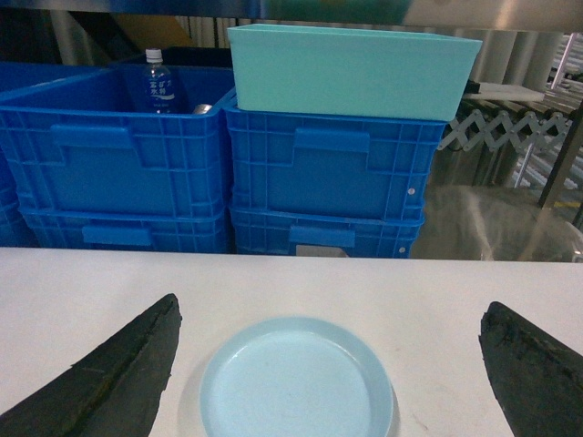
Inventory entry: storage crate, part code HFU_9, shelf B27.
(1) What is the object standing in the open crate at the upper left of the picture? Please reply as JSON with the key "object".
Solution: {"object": "plastic bottle"}
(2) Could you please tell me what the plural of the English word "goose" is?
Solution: The plural of "goose" is "geese".
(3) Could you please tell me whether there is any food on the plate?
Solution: No, the plate is empty.
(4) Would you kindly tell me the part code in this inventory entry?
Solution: The part code is HFU_9.
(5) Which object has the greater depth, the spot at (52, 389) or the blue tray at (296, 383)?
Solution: It's the blue tray at (296, 383).
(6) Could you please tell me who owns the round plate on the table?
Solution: The photo can't show that.
